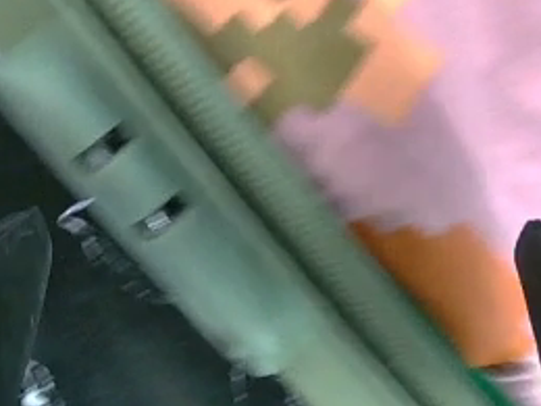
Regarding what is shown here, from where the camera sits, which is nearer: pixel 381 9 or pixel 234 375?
pixel 381 9

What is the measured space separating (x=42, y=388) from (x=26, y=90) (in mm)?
105

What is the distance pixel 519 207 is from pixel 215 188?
0.238 ft

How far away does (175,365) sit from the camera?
0.24 meters

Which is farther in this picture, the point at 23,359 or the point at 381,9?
the point at 381,9

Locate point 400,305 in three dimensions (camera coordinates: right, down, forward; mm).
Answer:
(25, 19, 154)

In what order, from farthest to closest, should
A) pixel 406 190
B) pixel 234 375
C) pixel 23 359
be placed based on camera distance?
pixel 234 375 > pixel 406 190 > pixel 23 359

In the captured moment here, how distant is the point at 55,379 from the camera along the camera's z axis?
0.23 metres

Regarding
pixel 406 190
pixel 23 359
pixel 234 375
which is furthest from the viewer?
pixel 234 375

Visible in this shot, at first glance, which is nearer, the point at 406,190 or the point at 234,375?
the point at 406,190

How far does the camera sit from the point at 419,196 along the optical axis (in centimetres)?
16.7

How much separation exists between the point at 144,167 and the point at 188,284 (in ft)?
0.08

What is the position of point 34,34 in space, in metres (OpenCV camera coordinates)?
(-0.043, -0.031, 0.148)

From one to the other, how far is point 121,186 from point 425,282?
65mm

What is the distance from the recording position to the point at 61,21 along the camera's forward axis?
0.14m

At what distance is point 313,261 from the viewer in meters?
0.15

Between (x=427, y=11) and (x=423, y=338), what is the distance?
7.0 centimetres

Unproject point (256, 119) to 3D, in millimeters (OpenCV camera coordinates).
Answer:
(-2, -16, 151)

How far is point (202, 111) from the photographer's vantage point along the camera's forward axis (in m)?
0.14

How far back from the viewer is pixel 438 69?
17.2 cm

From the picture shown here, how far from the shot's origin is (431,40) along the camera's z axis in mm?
172

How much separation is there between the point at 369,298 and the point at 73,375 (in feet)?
0.36

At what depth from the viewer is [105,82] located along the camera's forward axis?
145 mm
